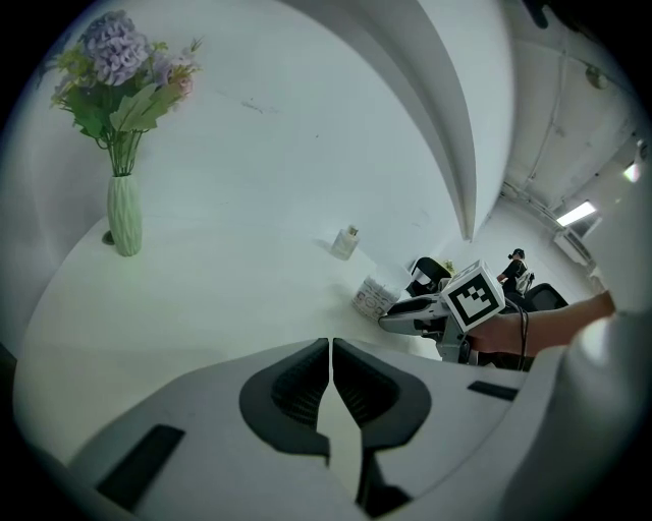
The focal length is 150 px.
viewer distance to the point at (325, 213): 20 inches
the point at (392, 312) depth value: 11 inches
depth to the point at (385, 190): 24 inches
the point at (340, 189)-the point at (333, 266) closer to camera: The point at (333, 266)
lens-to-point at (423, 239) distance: 48 inches
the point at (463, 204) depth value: 51 inches
